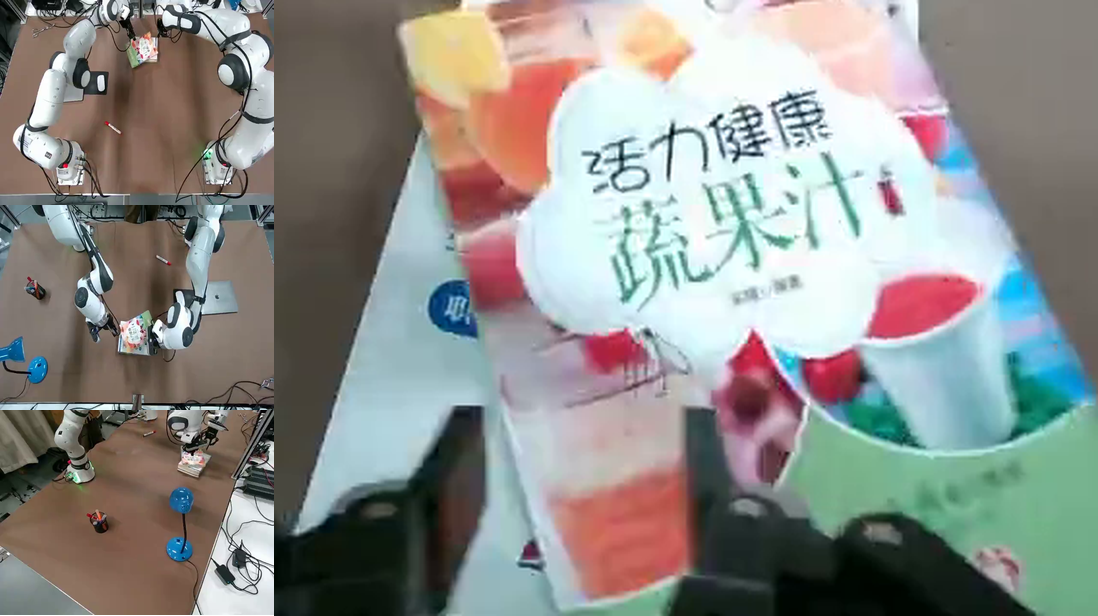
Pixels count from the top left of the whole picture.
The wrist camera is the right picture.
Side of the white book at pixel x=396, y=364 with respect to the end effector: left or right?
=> Left
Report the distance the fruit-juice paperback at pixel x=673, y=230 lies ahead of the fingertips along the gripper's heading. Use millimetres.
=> 98 mm
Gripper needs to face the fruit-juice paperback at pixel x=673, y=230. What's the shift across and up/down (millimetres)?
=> Right: 22 mm; up: 28 mm
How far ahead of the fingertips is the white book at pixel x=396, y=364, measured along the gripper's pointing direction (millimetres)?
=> 69 mm
